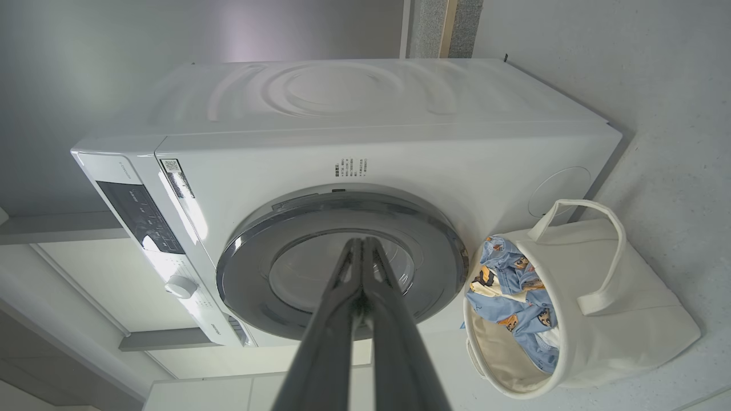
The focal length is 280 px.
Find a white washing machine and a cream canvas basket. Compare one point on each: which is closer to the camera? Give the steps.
White washing machine: pixel (270, 158), depth ≈ 39.8 cm
Cream canvas basket: pixel (628, 327), depth ≈ 34.8 cm
Depths: 34.8 < 39.8
Closer: cream canvas basket
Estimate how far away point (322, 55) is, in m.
1.176
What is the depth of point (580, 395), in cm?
57.7
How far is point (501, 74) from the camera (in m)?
0.650
